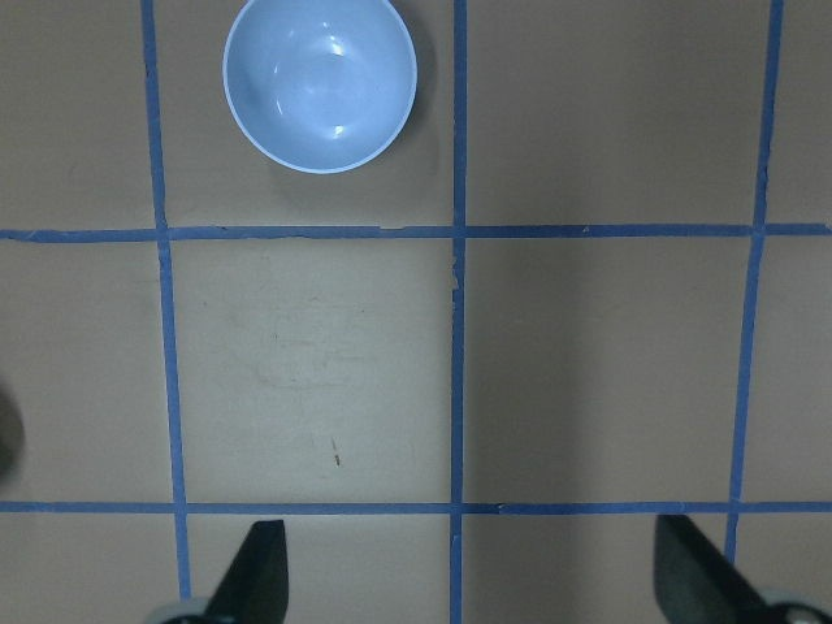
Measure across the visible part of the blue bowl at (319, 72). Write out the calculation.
Real size: about 13.3 cm
Edge pixels: (225, 86), (415, 86)
Apparent size = 415 - 225 = 190 px
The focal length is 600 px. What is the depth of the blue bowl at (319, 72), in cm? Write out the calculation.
Depth = focal length * real size / apparent size = 600 * 13.3 / 190 = 42.0 cm
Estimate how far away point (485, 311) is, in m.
0.499
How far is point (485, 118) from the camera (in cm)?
47.5
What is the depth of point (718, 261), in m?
0.491
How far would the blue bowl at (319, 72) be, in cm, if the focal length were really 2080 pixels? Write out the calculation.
Depth = focal length * real size / apparent size = 2080 * 13.3 / 190 = 145.6 cm
